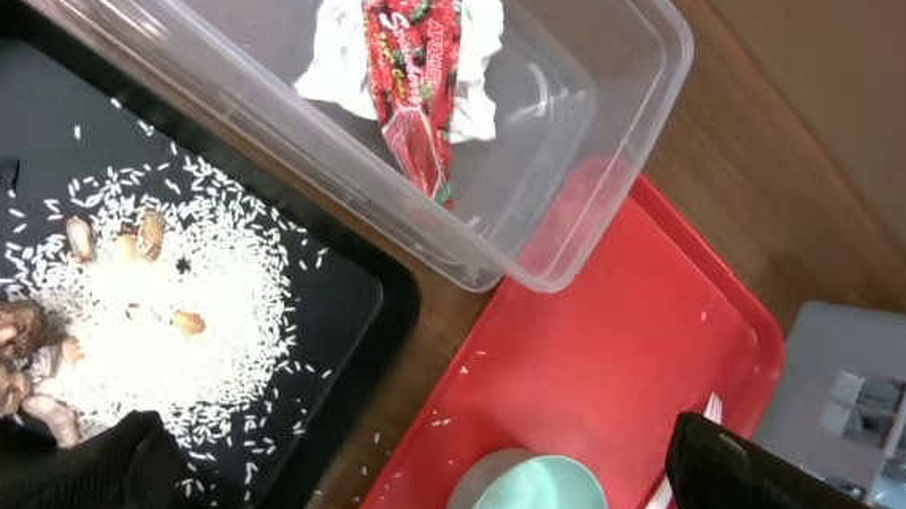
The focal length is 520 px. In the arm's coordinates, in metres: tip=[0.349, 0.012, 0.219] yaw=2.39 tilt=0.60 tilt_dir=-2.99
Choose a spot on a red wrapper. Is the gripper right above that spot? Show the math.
Red wrapper: pixel (413, 15)
Going straight down, the gripper lands at: (269, 312)
Gap right in the picture ≈ 0.070 m
Gap up in the picture ≈ 0.170 m
Picture right, in the arm's axes = (cos(yaw), sin(yaw)) = (cos(2.39), sin(2.39)) = (-0.731, 0.683)
Picture up, in the arm's axes = (-sin(yaw), cos(yaw)) = (-0.683, -0.731)
Move = gap right × picture right + gap up × picture up = 0.070 × (-0.731, 0.683) + 0.170 × (-0.683, -0.731) = (-0.167, -0.076) m
Goal = tip + move = (0.349, 0.012) + (-0.167, -0.076) = (0.182, -0.064) m
Distance to move = √((-0.167)² + (-0.076)²) = 0.183 m
Lined up (within 0.02 m)? 0.183 ≥ 0.02, so no
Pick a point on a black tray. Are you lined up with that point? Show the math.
Black tray: pixel (15, 83)
Going straight down, the gripper lands at: (269, 312)
Gap right in the picture ≈ -0.125 m
Gap up in the picture ≈ 0.118 m
Picture right, in the arm's axes = (cos(yaw), sin(yaw)) = (cos(2.39), sin(2.39)) = (-0.731, 0.683)
Picture up, in the arm's axes = (-sin(yaw), cos(yaw)) = (-0.683, -0.731)
Move = gap right × picture right + gap up × picture up = -0.125 × (-0.731, 0.683) + 0.118 × (-0.683, -0.731) = (0.011, -0.172) m
Goal = tip + move = (0.349, 0.012) + (0.011, -0.172) = (0.360, -0.160) m
Distance to move = √(0.011² + (-0.172)²) = 0.172 m
Lined up (within 0.02 m)? 0.172 ≥ 0.02, so no
